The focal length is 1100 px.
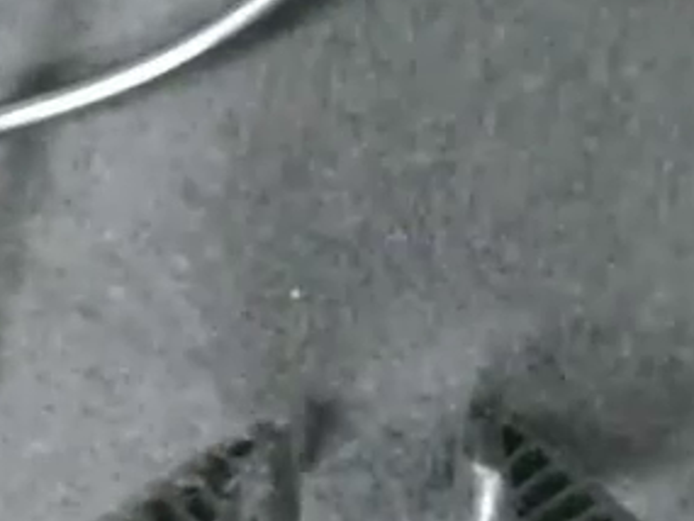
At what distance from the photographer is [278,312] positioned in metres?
0.12

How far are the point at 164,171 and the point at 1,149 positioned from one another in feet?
0.06

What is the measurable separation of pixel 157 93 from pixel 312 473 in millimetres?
44

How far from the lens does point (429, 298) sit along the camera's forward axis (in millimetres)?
114

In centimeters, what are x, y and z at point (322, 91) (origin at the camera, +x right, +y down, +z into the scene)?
(-0.2, -1.7, 11.0)

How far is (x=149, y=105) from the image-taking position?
114 mm

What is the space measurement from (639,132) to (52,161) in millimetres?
60

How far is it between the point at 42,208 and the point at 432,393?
0.05 meters

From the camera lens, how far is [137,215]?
0.385 feet

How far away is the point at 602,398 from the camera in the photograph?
0.375 ft

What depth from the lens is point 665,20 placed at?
0.10 m

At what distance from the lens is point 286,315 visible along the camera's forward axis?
0.12 m

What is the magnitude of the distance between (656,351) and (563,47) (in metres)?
0.03

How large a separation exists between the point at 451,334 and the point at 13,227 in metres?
0.05

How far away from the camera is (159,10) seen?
4.38 inches

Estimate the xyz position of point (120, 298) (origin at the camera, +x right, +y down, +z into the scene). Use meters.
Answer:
(-0.025, 0.004, 0.120)

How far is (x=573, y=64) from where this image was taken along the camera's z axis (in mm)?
106

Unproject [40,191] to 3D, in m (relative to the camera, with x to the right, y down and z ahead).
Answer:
(-0.032, -0.007, 0.118)
